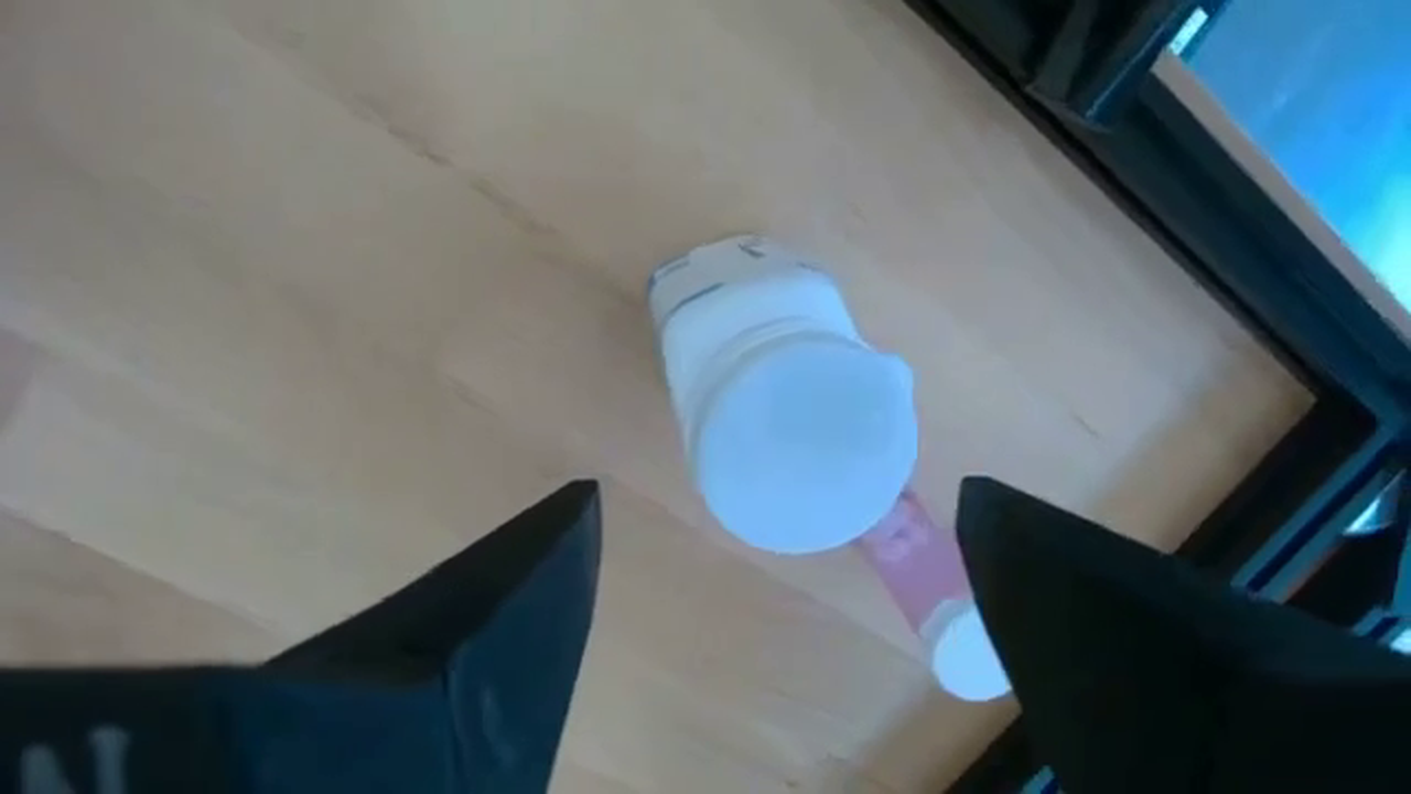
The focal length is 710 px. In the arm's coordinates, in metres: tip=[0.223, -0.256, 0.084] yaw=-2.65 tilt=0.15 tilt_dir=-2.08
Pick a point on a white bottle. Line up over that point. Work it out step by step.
White bottle: pixel (790, 398)
Spot straight below the gripper: (756, 480)
Gap right in the picture ~ 0.006 m
Gap up in the picture ~ 0.015 m
Picture right, in the arm's axes = (cos(yaw), sin(yaw)) = (cos(-2.65), sin(-2.65)) = (-0.882, -0.472)
Picture up, in the arm's axes = (-sin(yaw), cos(yaw)) = (0.472, -0.882)
Move = gap right * picture right + gap up * picture up = 0.006 * (-0.882, -0.472) + 0.015 * (0.472, -0.882) = (0.002, -0.016) m
Target = tip + move = (0.223, -0.256) + (0.002, -0.016) = (0.225, -0.272) m
Distance to move = sqrt(0.002**2 + (-0.016)**2) = 0.016 m
Lined up already (within 0.02 m)? 0.016 < 0.02, so yes
